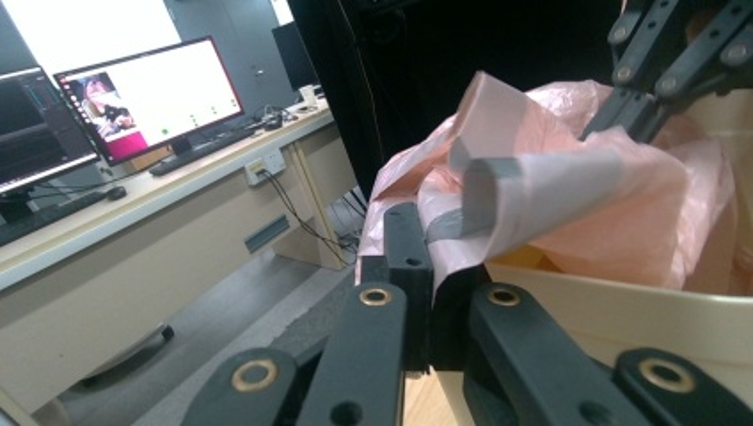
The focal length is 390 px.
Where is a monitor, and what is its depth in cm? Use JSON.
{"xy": [153, 96], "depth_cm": 152.8}
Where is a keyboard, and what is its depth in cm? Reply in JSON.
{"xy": [48, 215], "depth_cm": 127.7}
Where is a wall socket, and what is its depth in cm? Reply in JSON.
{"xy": [270, 164], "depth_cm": 152.6}
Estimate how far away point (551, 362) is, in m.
0.056
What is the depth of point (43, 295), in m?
1.063
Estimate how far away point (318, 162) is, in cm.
172.9
